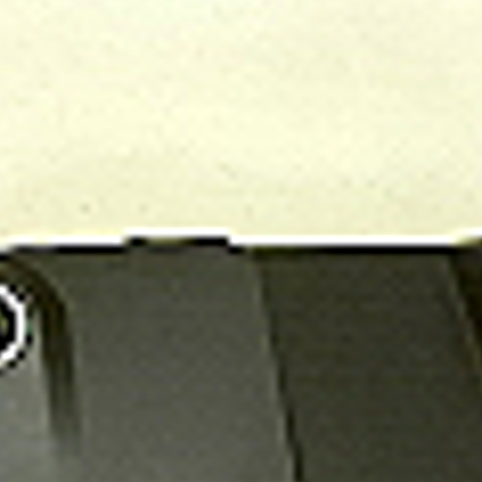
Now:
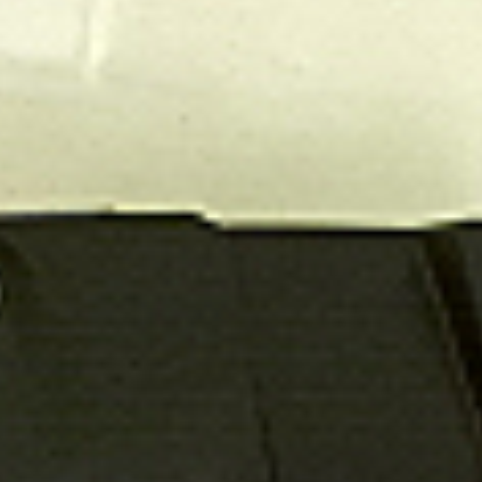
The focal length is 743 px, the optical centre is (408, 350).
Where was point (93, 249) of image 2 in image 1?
[122, 277]
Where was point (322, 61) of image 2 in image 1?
[346, 83]
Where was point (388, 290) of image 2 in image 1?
[415, 310]
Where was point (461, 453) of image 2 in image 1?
out of view
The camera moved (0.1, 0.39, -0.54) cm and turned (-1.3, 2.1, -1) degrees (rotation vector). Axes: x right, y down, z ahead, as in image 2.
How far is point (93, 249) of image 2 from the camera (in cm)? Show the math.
Same point in image 1: (122, 277)
Lens distortion: small
With the camera's turn undone = (122, 277) rotated by (1.3, -2.1, 1) degrees = (91, 253)
Shift in y = 253 - 249 = 4 px, too small to triangulate
Estimated depth ~ 46.7 cm
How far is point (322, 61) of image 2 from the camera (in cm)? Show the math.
Same point in image 1: (346, 83)
Lens distortion: small
With the camera's turn undone = (346, 83) rotated by (1.3, -2.1, 1) degrees = (323, 61)
Shift in x = 323 - 322 = 1 px, too small to triangulate
Estimated depth ~ 93.2 cm
